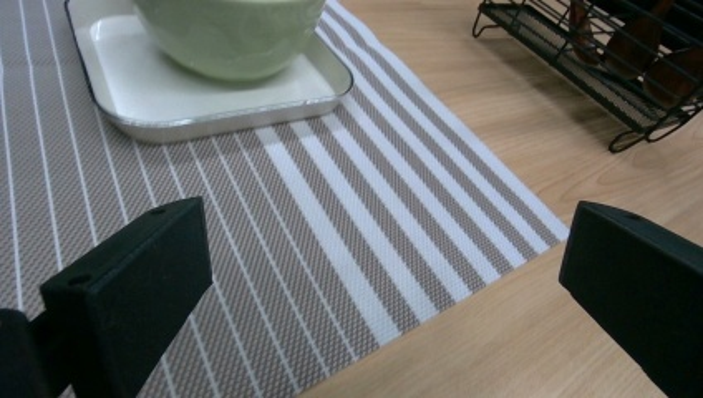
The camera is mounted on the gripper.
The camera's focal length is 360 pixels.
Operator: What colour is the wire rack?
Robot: The wire rack is black.
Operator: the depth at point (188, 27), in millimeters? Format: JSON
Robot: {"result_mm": 184}
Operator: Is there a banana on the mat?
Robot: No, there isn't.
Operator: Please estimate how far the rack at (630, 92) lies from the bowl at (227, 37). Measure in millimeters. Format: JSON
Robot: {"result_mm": 356}
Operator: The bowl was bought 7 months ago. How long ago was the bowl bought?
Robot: The bowl was bought 7 months ago.
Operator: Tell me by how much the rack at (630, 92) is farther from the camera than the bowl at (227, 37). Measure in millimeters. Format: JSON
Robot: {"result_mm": 143}
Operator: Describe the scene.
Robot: A green bowl sits in a white tray with a dark rim, on a grey and white striped mat. The mat lies on a light wood surface, with a black wire rack beyond it. Dark gripper fingers show at both sides of the view.
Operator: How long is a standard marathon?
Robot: About 42.2 kilometres.
